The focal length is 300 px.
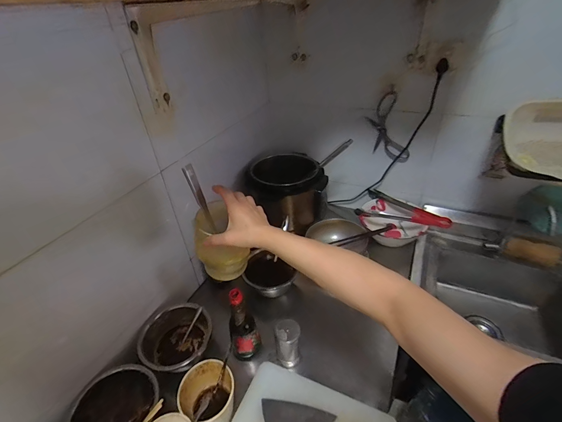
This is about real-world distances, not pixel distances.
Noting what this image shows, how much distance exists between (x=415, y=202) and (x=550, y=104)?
0.449 meters

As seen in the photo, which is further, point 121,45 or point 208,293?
point 208,293

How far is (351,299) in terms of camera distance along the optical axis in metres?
0.396

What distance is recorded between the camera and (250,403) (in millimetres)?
634

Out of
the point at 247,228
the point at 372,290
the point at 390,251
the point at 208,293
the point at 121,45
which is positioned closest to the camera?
the point at 372,290

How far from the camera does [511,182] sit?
2.877 feet

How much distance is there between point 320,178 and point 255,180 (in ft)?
0.768

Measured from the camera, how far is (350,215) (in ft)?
3.960

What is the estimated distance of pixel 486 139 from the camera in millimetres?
851

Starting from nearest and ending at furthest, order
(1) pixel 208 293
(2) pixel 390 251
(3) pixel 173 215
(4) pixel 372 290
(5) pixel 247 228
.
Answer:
(4) pixel 372 290 < (5) pixel 247 228 < (3) pixel 173 215 < (1) pixel 208 293 < (2) pixel 390 251

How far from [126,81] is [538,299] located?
1.270 metres

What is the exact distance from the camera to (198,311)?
774mm

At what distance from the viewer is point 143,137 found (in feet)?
2.108

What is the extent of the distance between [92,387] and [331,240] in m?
0.757

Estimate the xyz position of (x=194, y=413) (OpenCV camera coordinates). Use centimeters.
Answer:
(-18.2, 42.7, 62.3)

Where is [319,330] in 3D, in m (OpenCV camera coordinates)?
(0.117, 0.363, 0.899)

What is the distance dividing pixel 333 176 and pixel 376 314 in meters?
0.842

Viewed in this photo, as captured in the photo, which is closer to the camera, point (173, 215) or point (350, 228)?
point (173, 215)

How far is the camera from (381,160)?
104.8 centimetres

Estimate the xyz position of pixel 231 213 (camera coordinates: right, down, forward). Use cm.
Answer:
(-8.3, 0.5, 49.8)

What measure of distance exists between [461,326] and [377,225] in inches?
32.05

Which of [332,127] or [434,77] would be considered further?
[332,127]

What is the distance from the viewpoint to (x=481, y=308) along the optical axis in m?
1.015
